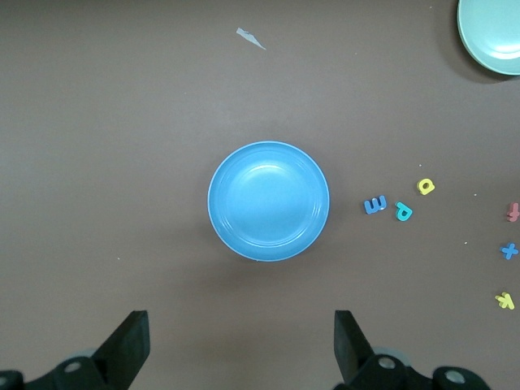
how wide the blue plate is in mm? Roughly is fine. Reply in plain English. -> From the image, the width of the blue plate is estimated at 198 millimeters.
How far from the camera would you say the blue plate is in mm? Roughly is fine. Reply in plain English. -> Measured from the camera, the blue plate is 529 millimeters away.
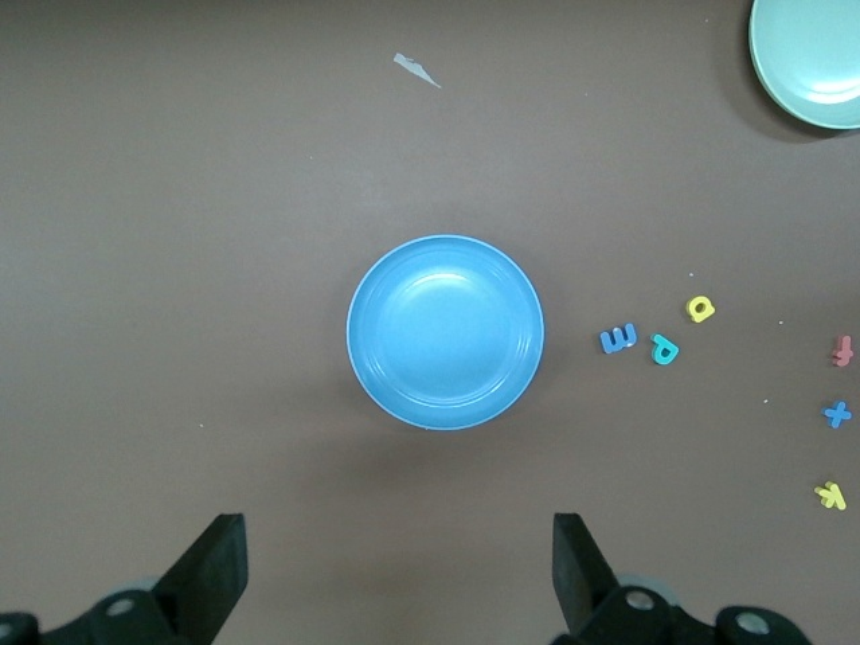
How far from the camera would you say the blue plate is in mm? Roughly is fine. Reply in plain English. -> Measured from the camera, the blue plate is 540 millimeters away.
